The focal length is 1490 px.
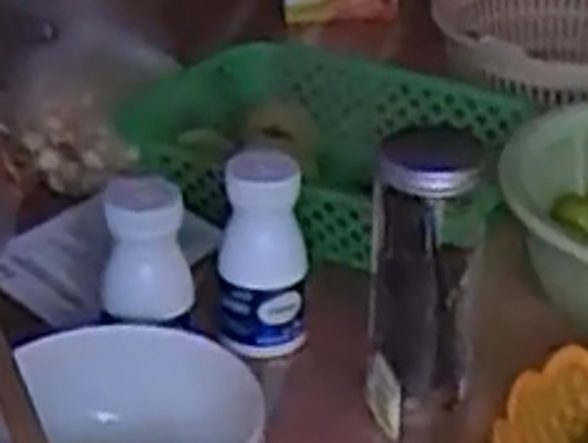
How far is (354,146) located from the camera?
1031mm

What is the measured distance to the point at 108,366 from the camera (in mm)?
729

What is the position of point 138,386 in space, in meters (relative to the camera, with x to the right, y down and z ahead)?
(-0.076, 0.081, 0.732)

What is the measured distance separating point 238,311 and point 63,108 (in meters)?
0.254

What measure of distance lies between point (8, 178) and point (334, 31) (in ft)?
1.223

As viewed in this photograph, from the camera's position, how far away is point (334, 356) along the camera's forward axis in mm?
845

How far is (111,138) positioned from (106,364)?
267mm

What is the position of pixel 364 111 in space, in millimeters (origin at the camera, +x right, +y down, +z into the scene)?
(48, -75, 1018)

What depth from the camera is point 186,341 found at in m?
0.737

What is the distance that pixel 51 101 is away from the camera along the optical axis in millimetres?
1006

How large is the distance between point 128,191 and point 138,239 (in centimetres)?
2.6

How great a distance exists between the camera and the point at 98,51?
1007mm

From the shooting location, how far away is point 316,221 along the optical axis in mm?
884

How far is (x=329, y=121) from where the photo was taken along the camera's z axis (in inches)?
40.03

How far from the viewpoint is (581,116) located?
0.949m

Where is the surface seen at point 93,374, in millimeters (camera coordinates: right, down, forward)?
(-97, 74, 726)

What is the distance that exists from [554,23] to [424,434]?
477 millimetres
